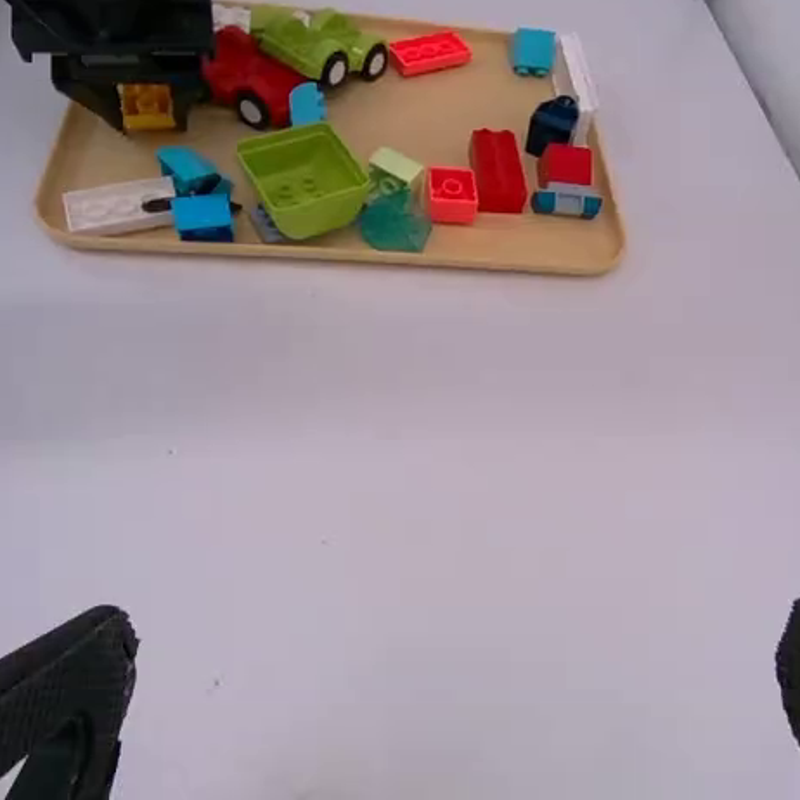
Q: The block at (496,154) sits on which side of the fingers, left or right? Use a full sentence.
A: For alignment with the block at (496,154), the direction of travel is right.
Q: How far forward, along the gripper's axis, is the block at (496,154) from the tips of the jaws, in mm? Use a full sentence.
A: The block at (496,154) lies ahead of the gripper tips, along the gripper axis, by 435 mm.
